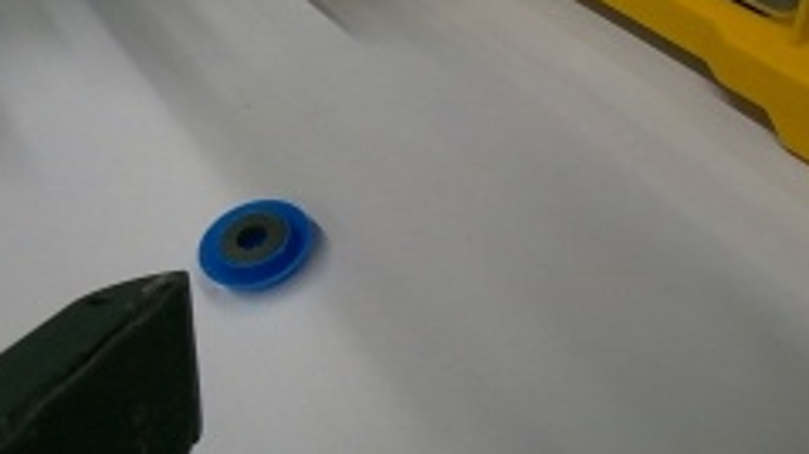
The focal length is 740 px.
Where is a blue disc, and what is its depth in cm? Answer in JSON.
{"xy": [258, 242], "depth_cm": 19.5}
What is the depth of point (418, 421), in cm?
16.1
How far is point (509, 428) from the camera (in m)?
0.158
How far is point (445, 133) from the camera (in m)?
0.222
